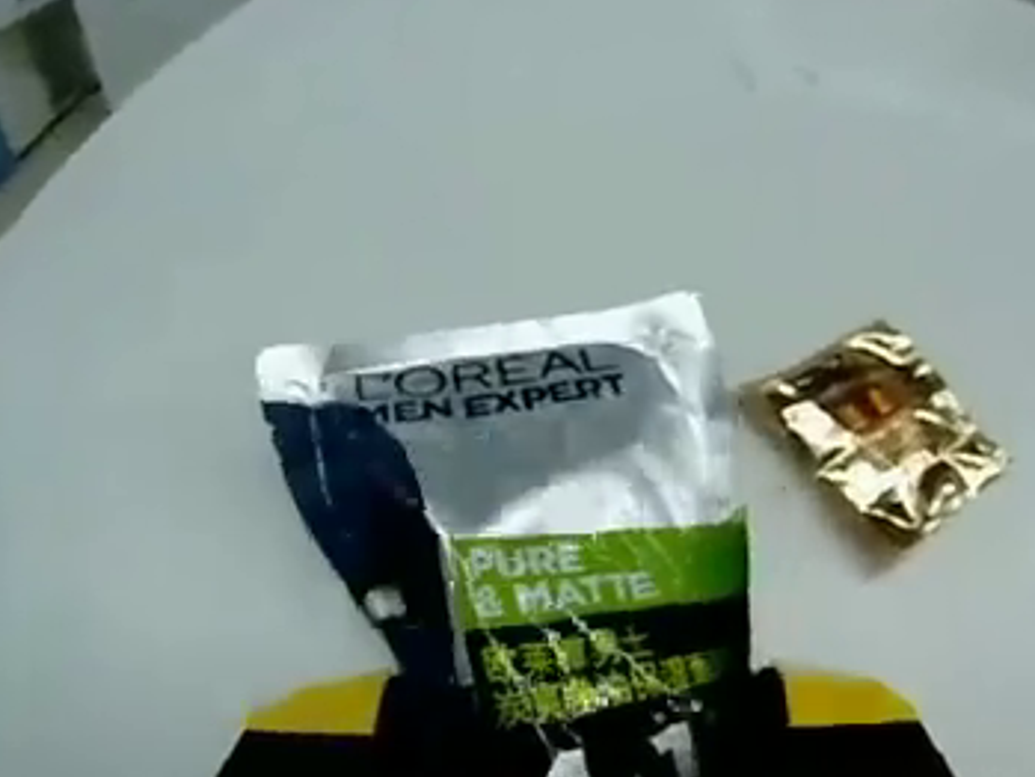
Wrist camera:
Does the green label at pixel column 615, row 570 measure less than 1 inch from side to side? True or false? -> true
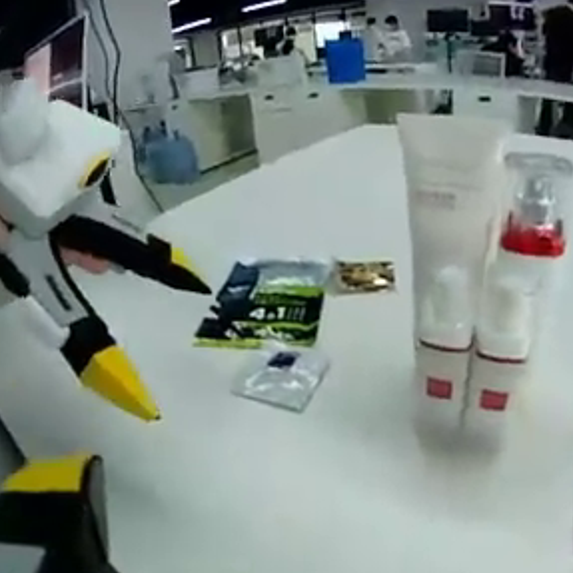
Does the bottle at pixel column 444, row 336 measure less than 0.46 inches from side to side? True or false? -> false
